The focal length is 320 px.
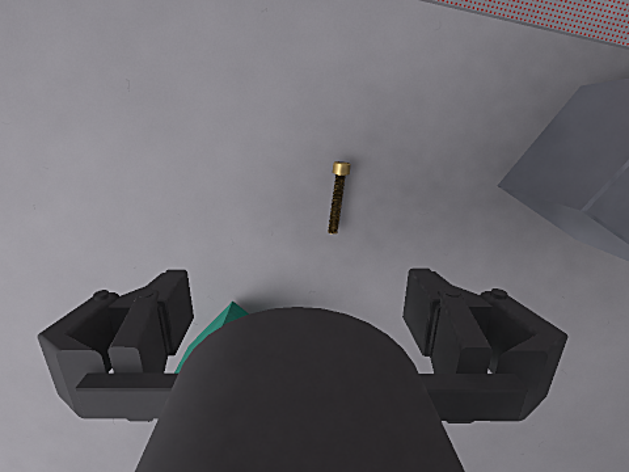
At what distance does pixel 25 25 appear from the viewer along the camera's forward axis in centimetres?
15.0

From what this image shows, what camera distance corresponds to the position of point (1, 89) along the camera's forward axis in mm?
158

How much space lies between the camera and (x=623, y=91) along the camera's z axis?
0.475ft

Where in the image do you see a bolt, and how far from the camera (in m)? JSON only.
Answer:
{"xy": [337, 194], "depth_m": 0.176}

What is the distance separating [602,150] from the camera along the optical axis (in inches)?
5.42

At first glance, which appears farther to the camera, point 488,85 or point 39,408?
point 39,408

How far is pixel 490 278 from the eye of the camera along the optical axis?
0.665 ft

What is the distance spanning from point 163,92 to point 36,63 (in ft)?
0.218

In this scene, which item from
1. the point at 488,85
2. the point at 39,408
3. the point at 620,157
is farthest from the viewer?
the point at 39,408

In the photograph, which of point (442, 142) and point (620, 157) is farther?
point (442, 142)

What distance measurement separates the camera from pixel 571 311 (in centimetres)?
21.2

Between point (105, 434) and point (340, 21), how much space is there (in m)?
0.318

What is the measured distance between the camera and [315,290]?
20.2 centimetres

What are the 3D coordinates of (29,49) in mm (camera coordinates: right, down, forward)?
(-146, -96, 153)

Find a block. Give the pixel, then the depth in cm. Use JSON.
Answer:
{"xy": [628, 171], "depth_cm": 12.6}

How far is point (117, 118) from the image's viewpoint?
0.543 feet

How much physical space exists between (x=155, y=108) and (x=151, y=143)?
0.019 m

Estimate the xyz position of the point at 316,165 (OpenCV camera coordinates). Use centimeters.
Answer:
(0.0, -3.9, 17.8)

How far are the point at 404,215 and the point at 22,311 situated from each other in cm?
25.3
